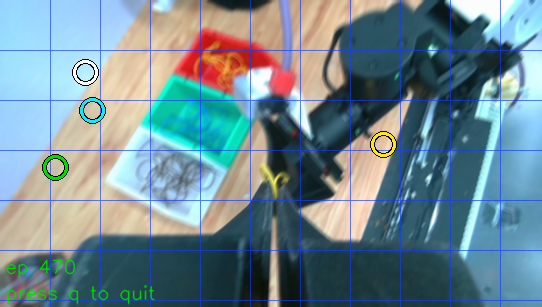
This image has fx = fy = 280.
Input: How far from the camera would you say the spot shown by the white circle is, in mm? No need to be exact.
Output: About 644 millimeters
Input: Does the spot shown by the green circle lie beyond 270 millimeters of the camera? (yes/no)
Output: Yes
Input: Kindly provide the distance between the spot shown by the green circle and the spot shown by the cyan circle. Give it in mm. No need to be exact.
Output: About 150 millimeters
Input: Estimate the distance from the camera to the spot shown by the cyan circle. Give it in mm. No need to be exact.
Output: About 639 millimeters
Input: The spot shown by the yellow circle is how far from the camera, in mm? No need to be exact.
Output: About 537 millimeters
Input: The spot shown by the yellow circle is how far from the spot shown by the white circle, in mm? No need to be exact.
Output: About 688 millimeters
